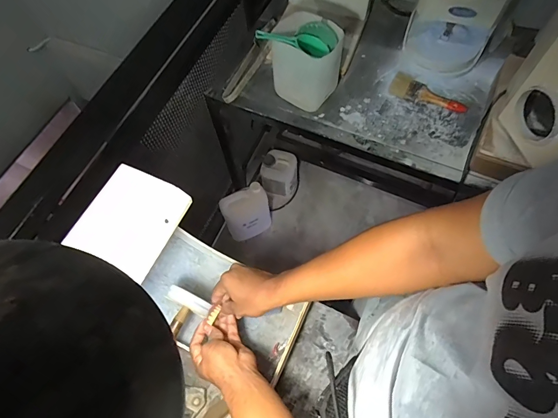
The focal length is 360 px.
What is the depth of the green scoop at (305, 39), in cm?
87.1
